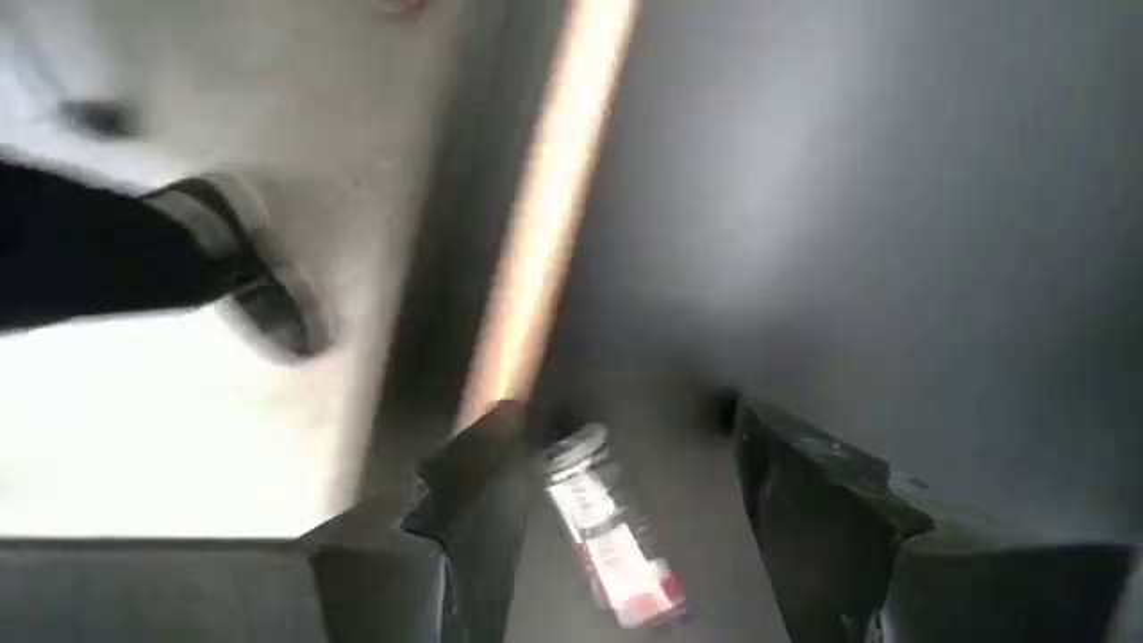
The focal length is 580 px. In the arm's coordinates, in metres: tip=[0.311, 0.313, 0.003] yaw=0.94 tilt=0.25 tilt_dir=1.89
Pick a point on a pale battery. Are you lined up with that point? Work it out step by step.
Pale battery: pixel (608, 534)
Spot straight below the gripper: (622, 405)
Error right in the picture ≈ -0.004 m
Error up in the picture ≈ -0.025 m
Picture right, in the arm's axes = (cos(yaw), sin(yaw)) = (cos(0.94), sin(0.94)) = (0.590, 0.808)
Picture up, in the arm's axes = (-sin(yaw), cos(yaw)) = (-0.808, 0.590)
Move = error right · picture right + error up · picture up = -0.004 · (0.590, 0.808) + (-0.025) · (-0.808, 0.590) = (0.018, -0.018) m
Goal = tip + move = (0.311, 0.313) + (0.018, -0.018) = (0.329, 0.295) m
Distance to move = √(0.018² + (-0.018)²) = 0.025 m
Lined up (within 0.02 m)? 0.025 ≥ 0.02, so no
